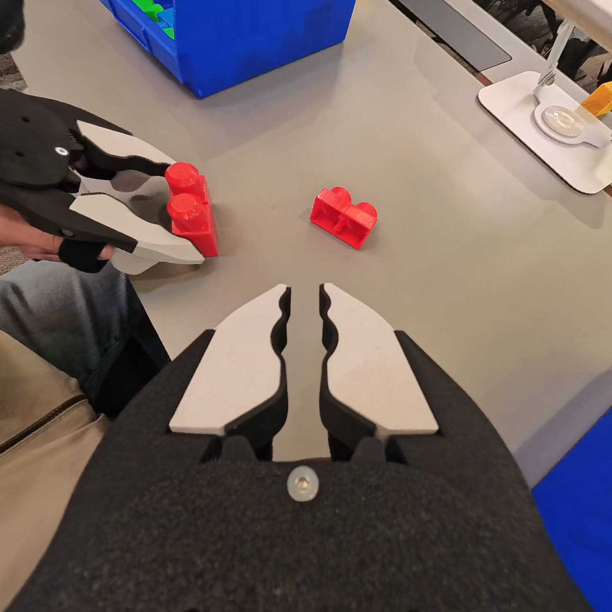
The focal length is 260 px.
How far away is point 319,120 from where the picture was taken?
13.34 inches

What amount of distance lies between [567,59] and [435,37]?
1634 millimetres

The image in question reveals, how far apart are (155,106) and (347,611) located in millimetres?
438

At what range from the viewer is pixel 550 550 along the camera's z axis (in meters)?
0.045

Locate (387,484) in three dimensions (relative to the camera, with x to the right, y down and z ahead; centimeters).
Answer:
(1.6, 3.4, 4.9)

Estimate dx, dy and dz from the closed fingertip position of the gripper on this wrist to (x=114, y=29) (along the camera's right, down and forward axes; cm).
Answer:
(-25.9, -36.5, 20.5)

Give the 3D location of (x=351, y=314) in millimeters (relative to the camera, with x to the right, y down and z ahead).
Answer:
(18, 3, 102)

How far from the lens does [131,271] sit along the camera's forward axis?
0.225 metres

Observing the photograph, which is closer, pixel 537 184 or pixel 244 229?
pixel 244 229

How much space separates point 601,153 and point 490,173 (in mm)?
202

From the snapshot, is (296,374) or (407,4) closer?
(296,374)

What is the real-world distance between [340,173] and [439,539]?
0.337 meters

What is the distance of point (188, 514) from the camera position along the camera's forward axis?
45 mm

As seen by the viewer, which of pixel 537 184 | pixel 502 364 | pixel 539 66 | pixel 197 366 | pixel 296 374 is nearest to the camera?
pixel 197 366

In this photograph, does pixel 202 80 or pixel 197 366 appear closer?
pixel 197 366

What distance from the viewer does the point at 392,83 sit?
1.262 feet

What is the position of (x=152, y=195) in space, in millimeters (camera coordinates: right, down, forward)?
(-161, -115, 269)

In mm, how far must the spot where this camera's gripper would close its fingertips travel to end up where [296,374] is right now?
109

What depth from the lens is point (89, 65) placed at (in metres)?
0.319

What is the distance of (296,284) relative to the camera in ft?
0.839

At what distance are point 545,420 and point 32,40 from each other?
0.722 meters

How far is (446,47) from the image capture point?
448mm

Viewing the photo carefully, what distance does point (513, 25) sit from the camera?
1.905m

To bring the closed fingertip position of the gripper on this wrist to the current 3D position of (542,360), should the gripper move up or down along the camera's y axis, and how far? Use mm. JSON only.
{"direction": "down", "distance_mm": 64}

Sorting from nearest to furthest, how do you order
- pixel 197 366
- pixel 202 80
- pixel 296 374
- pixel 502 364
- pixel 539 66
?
pixel 197 366, pixel 296 374, pixel 502 364, pixel 202 80, pixel 539 66

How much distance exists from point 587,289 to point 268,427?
0.409 meters

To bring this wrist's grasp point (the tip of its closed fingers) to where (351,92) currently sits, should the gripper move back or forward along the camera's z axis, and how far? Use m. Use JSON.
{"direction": "forward", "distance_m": 0.223}
